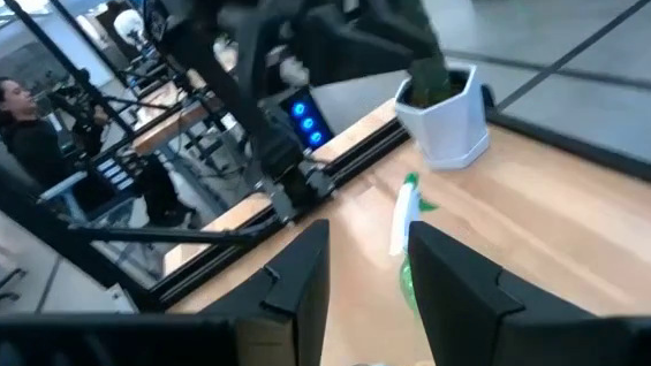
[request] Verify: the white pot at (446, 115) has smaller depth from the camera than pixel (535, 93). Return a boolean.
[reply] true
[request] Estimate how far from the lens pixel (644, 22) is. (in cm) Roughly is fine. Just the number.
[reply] 207
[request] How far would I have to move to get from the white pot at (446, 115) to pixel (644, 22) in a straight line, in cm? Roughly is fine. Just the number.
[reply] 240
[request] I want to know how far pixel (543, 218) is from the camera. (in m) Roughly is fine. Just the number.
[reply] 0.49
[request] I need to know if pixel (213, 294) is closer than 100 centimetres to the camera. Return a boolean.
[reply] true
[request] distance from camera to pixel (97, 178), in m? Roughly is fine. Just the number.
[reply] 1.89
